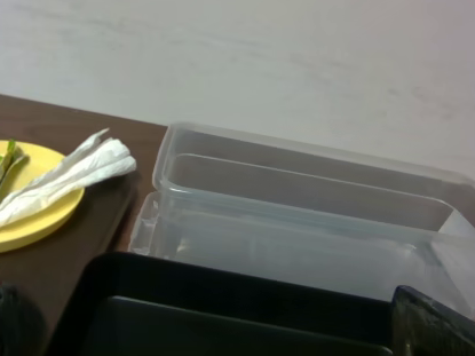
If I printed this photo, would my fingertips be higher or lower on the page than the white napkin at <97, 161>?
The fingertips are lower in the photo.

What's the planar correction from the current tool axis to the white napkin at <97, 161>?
Go 11.1 cm left and 7.4 cm down.

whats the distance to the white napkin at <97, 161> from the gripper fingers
It's 32.3 cm.

